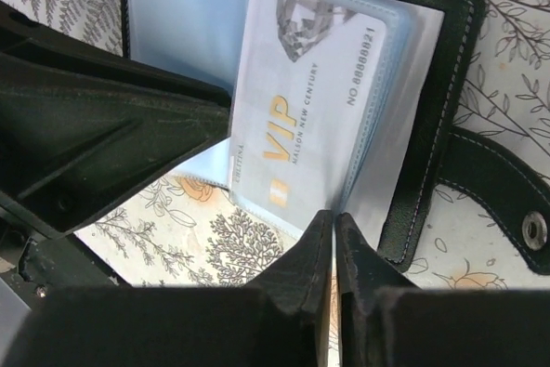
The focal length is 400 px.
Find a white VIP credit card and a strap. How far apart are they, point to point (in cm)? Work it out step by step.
White VIP credit card: at (311, 42), depth ≈ 13.4 cm
Strap: at (481, 169), depth ≈ 13.2 cm
Offset across the image ≈ 7.1 cm
Depth offset = 13.4 - 13.2 = 0.2 cm
Straight-line distance = sqrt(offset across the image^2 + depth offset^2) = sqrt(7.1^2 + 0.2^2) = 7.1 cm
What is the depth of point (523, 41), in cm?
11.8
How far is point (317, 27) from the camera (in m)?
0.132
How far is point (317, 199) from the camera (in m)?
0.152
